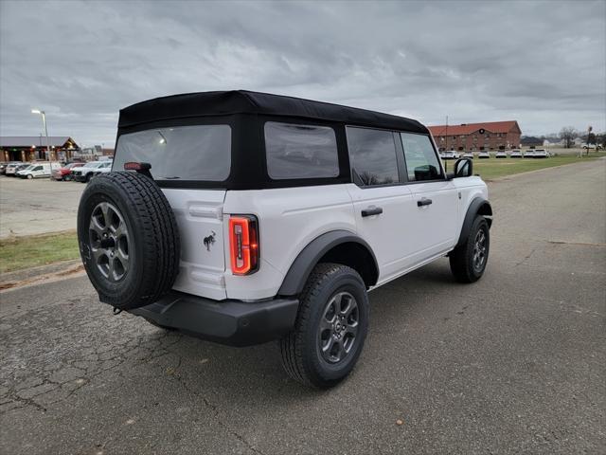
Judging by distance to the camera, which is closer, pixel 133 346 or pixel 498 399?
pixel 498 399

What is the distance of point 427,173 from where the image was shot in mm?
4375

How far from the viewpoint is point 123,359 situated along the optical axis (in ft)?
11.2

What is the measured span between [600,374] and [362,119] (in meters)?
2.62

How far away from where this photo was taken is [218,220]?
246 centimetres

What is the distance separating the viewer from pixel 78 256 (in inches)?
269

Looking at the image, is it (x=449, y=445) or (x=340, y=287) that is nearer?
(x=449, y=445)

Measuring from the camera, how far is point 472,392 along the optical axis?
286cm

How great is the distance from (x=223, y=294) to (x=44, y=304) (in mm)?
3247

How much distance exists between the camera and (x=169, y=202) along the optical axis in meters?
2.72

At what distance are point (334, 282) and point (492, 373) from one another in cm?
141

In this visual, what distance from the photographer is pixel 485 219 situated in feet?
17.7

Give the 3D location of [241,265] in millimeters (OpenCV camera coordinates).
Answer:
(-354, 222, 2436)

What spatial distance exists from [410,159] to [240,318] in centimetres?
255

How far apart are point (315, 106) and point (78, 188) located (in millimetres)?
25912

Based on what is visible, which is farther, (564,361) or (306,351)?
(564,361)

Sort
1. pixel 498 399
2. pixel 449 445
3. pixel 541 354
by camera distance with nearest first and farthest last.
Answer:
pixel 449 445 < pixel 498 399 < pixel 541 354

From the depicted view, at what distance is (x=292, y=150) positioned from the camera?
2830mm

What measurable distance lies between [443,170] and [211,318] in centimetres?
324

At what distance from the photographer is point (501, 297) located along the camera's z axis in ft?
15.6

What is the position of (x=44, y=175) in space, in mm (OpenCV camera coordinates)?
(-25197, -5021, 40938)

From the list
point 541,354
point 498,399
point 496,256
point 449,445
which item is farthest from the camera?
point 496,256

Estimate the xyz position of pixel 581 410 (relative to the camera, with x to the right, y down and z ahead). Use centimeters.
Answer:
(175, 115, 265)
